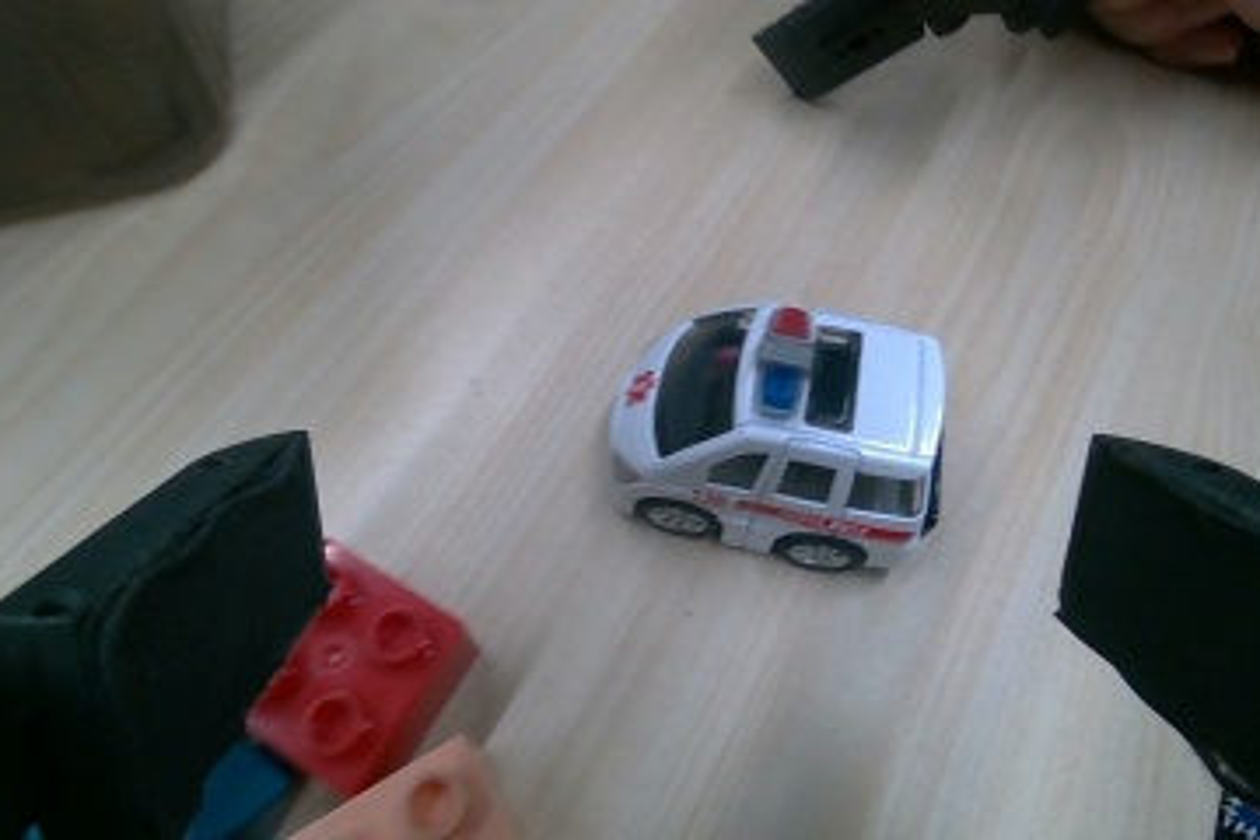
**Question:** To slide the red brick at <372, 670> toward the centre of the photo, which side of it should you push on, right or left?
A) right
B) left
**Answer:** B)

**Question:** A hand reaching in from which edge of the photo is less likely to knock the peach brick at <425, 806>, right or left?
A) left
B) right
**Answer:** B)

**Question:** Treated as a south-up map, would the red brick at <372, 670> lie to the south of the peach brick at <425, 806>?
A) no
B) yes
**Answer:** B)

